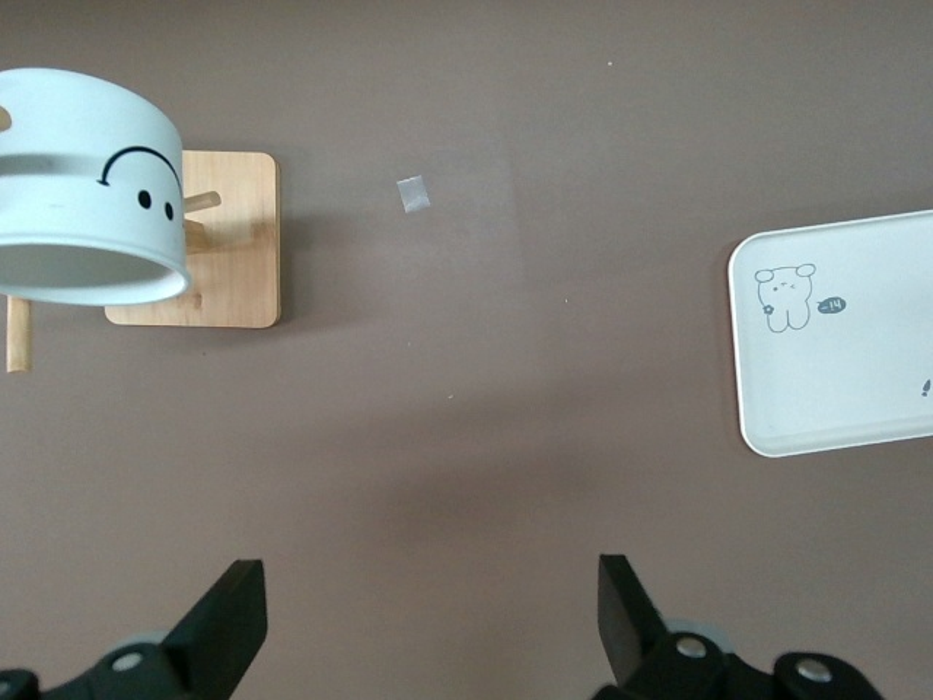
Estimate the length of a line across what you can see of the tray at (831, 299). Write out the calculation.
Actual span ≈ 22.0 cm
Opposite edges: (829, 224), (845, 447)
Apparent span = √((845 - 829)² + (447 - 224)²) = 224 px
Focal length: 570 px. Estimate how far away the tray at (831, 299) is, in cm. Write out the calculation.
Distance from the camera = focal length × actual span / apparent span = 570 × 22.0 / 224 = 56.0 cm
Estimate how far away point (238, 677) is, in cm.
13.0
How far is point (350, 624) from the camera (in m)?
0.571
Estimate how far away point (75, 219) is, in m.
0.237
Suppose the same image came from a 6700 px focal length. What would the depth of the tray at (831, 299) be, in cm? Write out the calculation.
Distance from the camera = focal length × actual span / apparent span = 6700 × 22.0 / 224 = 658.0 cm
